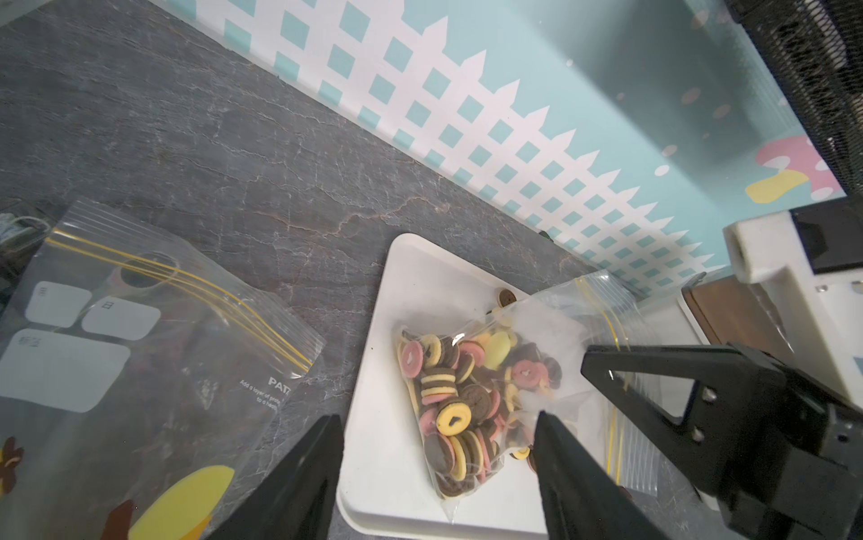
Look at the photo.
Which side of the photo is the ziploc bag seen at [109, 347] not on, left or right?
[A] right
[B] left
[A] right
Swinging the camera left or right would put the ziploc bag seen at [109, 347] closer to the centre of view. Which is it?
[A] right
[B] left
[B] left
